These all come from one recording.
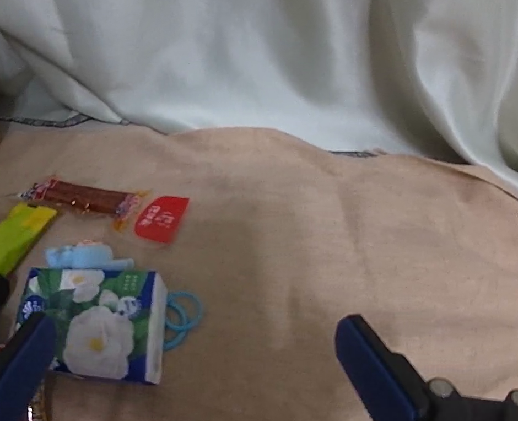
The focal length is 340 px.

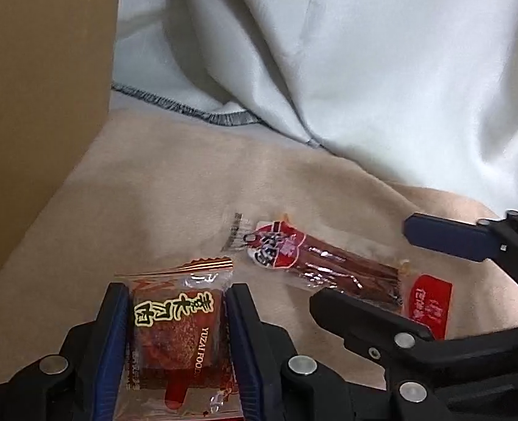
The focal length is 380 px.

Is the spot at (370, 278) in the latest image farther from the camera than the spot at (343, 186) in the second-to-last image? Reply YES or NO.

NO.

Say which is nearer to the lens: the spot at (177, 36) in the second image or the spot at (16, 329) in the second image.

spot at (16, 329) in the second image

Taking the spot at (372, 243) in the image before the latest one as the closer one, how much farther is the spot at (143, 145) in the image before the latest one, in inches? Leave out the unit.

2

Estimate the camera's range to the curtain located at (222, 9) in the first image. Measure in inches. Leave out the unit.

9

